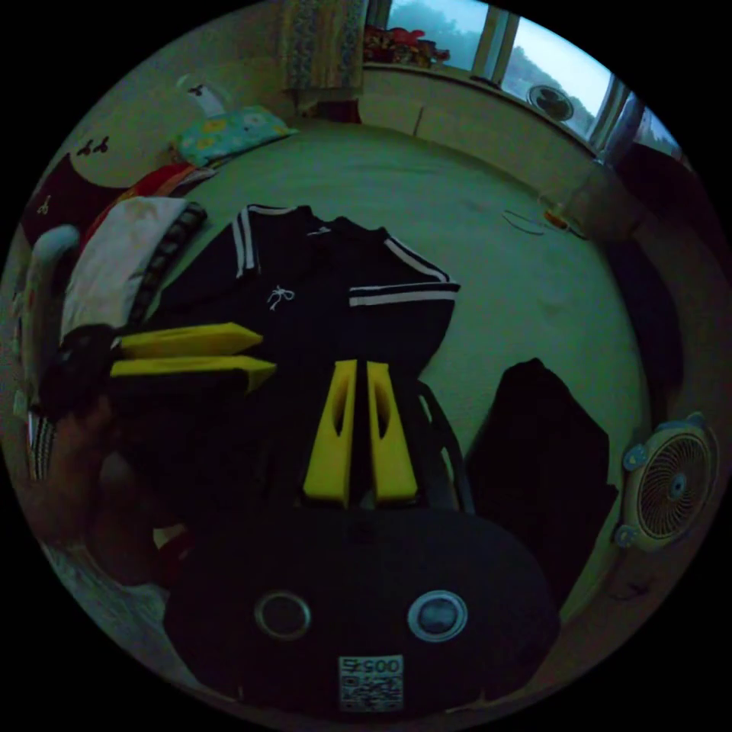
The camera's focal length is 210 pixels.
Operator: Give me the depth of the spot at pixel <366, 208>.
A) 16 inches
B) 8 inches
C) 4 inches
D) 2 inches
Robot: A)
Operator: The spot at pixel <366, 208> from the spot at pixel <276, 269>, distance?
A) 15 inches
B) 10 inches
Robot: B)
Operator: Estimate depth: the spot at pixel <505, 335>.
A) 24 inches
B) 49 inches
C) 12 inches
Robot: C)
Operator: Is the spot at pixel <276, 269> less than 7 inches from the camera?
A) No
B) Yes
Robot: A)
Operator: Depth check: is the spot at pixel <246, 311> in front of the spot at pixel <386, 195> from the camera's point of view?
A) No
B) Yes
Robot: B)
